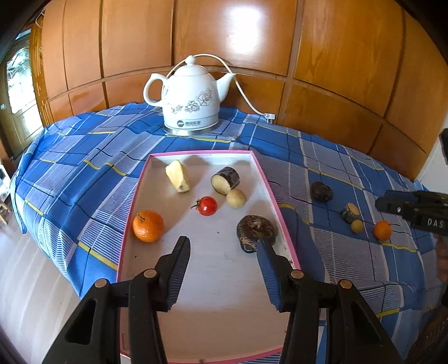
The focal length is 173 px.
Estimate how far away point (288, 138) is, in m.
0.436
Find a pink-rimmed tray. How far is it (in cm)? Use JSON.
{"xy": [205, 153], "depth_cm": 29.7}
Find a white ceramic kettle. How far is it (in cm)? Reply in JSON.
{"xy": [192, 98], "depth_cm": 33.5}
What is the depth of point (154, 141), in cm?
37.1
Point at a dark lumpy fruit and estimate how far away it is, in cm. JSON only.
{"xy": [255, 231], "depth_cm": 19.0}
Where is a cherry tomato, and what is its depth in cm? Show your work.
Position in the image: (207, 206)
Edges: (197, 200), (216, 211)
Apparent size = √((216 − 197)² + (211 − 200)²) = 22 px
True size ≈ 2.8 cm
Distance = focal length × true size / apparent size = 173 × 2.8 / 22 = 22.0 cm
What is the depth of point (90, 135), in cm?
41.2
